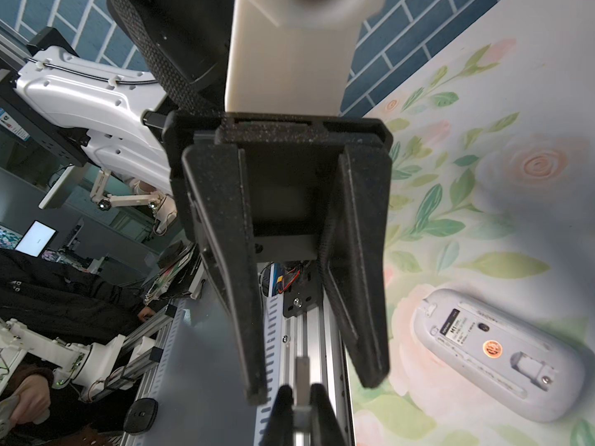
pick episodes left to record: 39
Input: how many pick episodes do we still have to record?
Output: 39 episodes
Input: For this image, determine the depth of the wireless mouse located at column 496, row 356. [cm] Roughly is fine.
Output: Approx. 20 cm.
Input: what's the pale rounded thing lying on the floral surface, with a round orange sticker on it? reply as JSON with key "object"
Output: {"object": "computer mouse"}
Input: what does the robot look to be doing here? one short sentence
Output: The gripper seems to be moving over a table, possibly to pick up an item lying on it.
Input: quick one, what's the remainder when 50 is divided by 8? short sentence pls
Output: The remainder is 2.
Input: At what distance from the camera does pixel column 521, row 250 appear? [cm] Roughly is fine.
Output: Approx. 25 cm.
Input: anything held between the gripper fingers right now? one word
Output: Nothing
